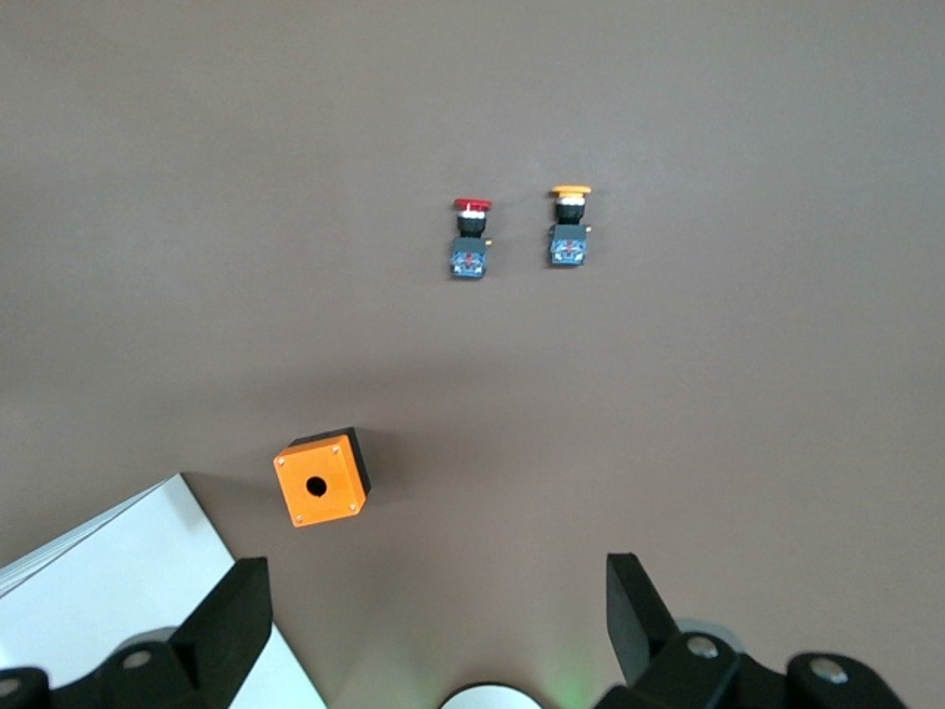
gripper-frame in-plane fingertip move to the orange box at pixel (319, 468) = 14.5 cm to the left and 10.2 cm down.
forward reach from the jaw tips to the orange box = 41.0 cm.
